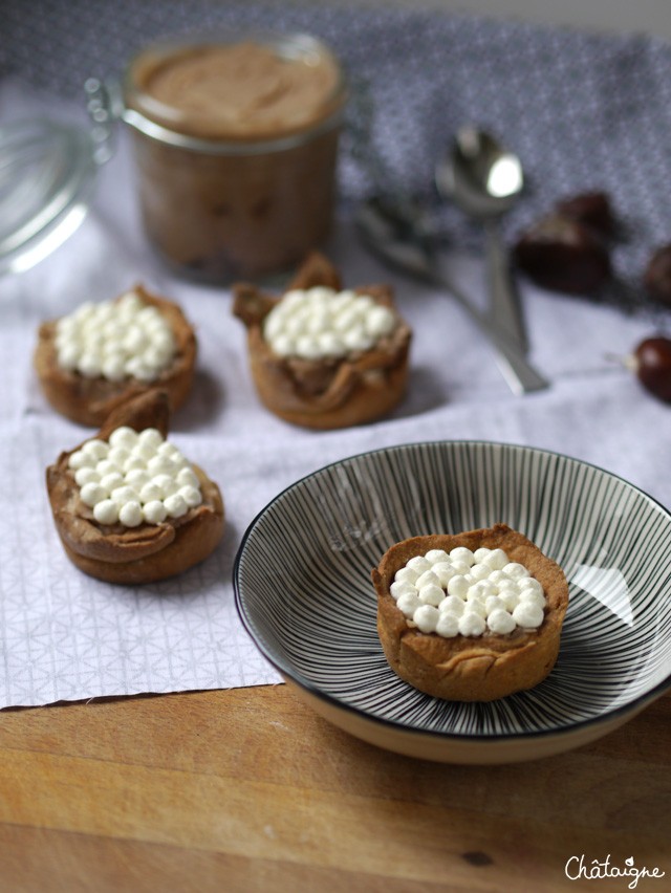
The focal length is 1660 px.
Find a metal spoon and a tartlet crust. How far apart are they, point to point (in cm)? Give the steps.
Metal spoon: pixel (485, 203), depth ≈ 78.0 cm
Tartlet crust: pixel (481, 652), depth ≈ 53.3 cm
Gap across the image ≈ 18.2 cm
Depth gap = 78.0 − 53.3 = 24.7 cm
Distance = √(gap across the image² + depth gap²) = √(18.2² + 24.7²) = 30.7 cm
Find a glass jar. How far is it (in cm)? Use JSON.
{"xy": [235, 150], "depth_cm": 69.7}
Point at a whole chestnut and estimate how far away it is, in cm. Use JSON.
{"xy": [563, 256], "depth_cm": 74.2}
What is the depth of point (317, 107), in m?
0.71
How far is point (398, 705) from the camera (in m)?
0.54
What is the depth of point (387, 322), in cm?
67.1
